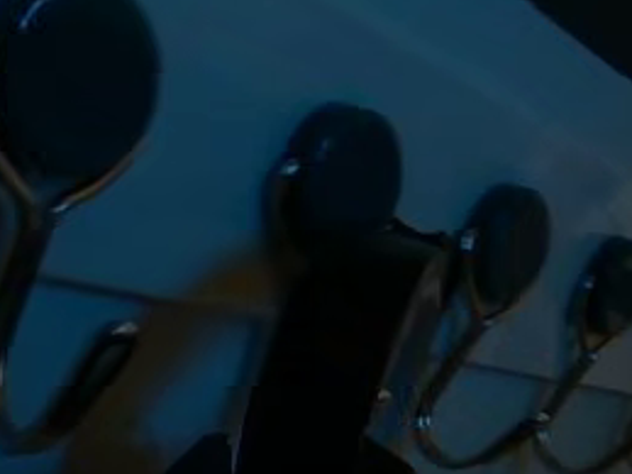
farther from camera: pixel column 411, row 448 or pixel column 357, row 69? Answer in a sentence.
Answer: Pixel column 411, row 448 is deeper.
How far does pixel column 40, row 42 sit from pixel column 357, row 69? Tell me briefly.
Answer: ~5.1 centimeters
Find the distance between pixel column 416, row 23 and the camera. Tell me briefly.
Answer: Roughly 13.7 centimeters from the viewpoint.
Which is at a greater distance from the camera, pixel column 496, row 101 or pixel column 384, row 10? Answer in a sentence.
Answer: Pixel column 496, row 101 is more distant.
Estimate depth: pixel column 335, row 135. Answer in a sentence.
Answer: It's about 12.5 centimeters away.
